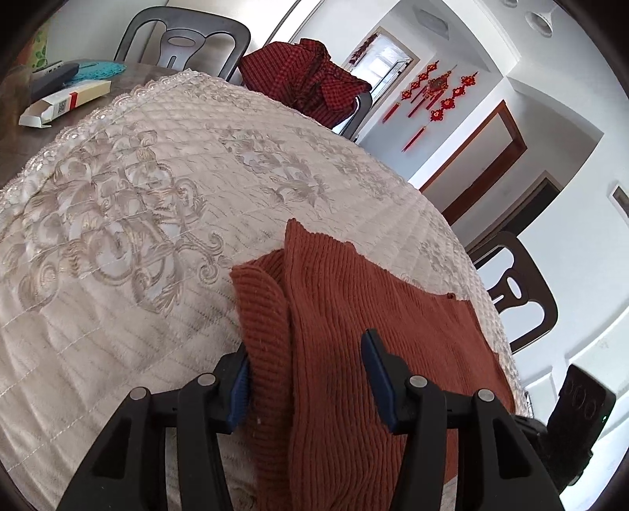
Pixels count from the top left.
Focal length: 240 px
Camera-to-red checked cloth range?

24.2 in.

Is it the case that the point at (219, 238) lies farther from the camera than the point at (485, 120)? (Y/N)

N.

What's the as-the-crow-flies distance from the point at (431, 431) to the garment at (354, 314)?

4.0 in.

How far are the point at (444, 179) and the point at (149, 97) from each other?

122.8 in.

